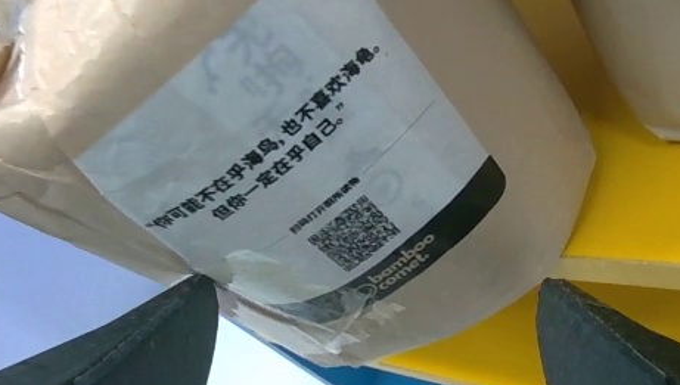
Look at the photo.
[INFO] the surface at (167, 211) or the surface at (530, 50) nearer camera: The surface at (167, 211).
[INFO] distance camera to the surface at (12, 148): 12 centimeters.
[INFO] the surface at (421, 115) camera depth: 13 centimeters.
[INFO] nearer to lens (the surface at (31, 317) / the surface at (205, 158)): The surface at (205, 158).
